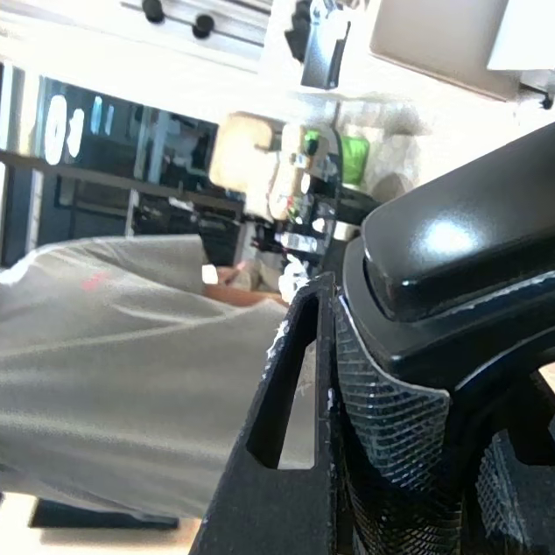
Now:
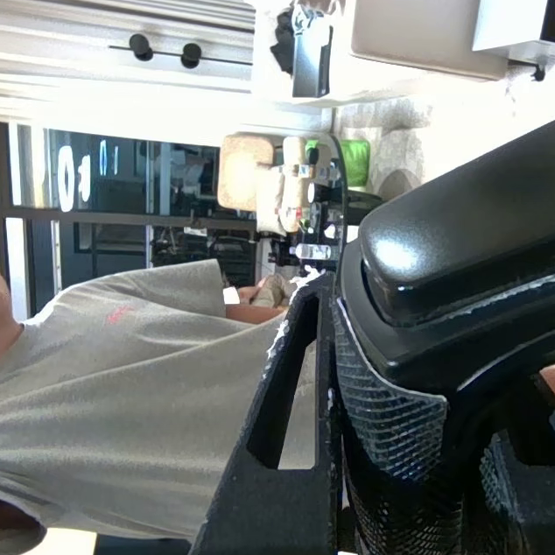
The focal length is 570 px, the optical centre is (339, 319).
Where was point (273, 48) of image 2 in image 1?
[287, 33]
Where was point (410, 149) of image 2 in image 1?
[409, 155]
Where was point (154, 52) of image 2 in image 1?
[166, 16]
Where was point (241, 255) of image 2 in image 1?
[222, 234]
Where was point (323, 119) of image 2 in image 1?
[326, 112]
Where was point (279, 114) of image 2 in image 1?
[283, 100]
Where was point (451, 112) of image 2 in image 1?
[455, 125]
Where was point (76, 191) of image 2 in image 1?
[64, 144]
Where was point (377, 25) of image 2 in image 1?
[398, 28]
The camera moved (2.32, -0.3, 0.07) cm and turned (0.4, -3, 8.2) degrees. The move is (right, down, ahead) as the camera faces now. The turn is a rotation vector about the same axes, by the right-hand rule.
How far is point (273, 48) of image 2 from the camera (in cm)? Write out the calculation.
In image 1: (287, 33)
Lens distortion: small
Without the rotation = (287, 33) rotated by (-0.4, 3, -8.2) degrees = (277, 48)
Parallax in x = 277 - 273 = 4 px, too small to triangulate
Depth ≈ 342.0 cm
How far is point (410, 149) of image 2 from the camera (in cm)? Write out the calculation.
In image 1: (409, 155)
Lens distortion: small
Without the rotation = (409, 155) rotated by (-0.4, 3, -8.2) degrees = (415, 148)
Parallax in x = 415 - 410 = 5 px, too small to triangulate
Depth ≈ 279.8 cm
